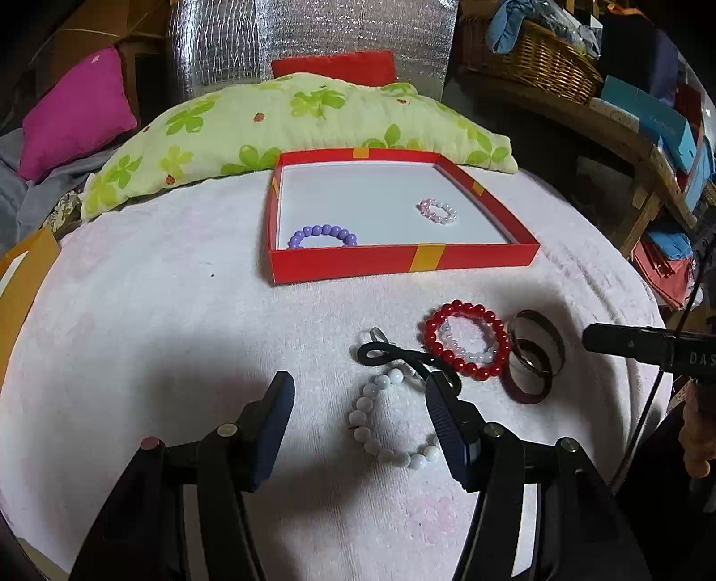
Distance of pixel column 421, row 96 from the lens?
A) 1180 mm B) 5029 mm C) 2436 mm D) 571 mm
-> D)
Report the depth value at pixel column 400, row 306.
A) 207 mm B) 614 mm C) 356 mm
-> A)
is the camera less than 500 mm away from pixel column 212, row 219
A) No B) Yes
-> B)
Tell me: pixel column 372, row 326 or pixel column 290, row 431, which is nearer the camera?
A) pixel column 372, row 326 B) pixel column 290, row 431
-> B)
